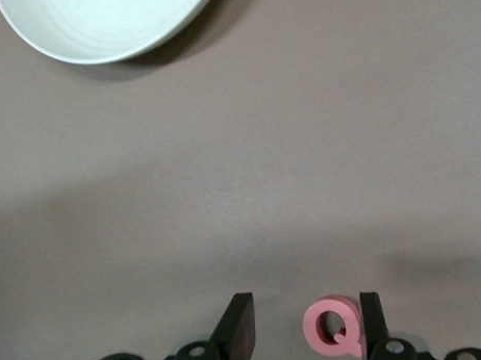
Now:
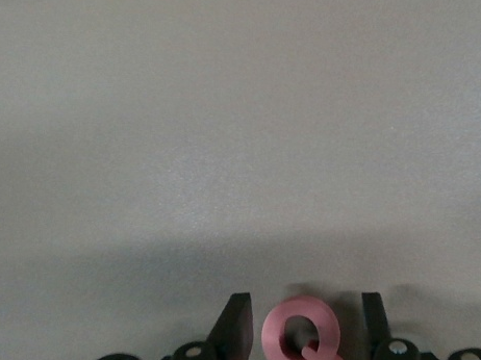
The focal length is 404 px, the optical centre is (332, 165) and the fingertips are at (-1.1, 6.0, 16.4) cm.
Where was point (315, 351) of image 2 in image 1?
[344, 336]
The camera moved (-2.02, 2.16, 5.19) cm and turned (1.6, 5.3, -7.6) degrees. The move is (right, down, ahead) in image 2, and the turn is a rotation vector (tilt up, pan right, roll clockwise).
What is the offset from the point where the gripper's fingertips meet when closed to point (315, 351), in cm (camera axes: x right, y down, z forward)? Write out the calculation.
In image 1: (344, 336)
Lens distortion: small
Corrected for the turn = (344, 336) rotated by (-1.6, -5.3, 7.6) degrees = (283, 348)
Parallax in x = 283 - 315 = -32 px
Pixels from centre = 283 - 332 = -49 px
Depth = (focal length × move right - pixels from centre × move ahead) / parallax = (404 × (-2.02) - (-49) × 5.19) / (-32) = (-816.08 - (-254.31)) / (-32) = -561.77 / (-32) = 17.6 cm
Right of the camera = (x - centre x) × depth / focal length = (315 - 332) × 17.6 / 404 = -0.7 cm
Down from the camera = (y - centre y) × depth / focal length = (351 - 165) × 17.6 / 404 = 8.1 cm
From the fingertips = (right, down, depth) - fingertips = (-0.7, 8.1, 17.6) - (-1.1, 6.0, 16.4) = (0.4, 2.1, 1.2) cm
Would the fingertips close on that exact spot? no
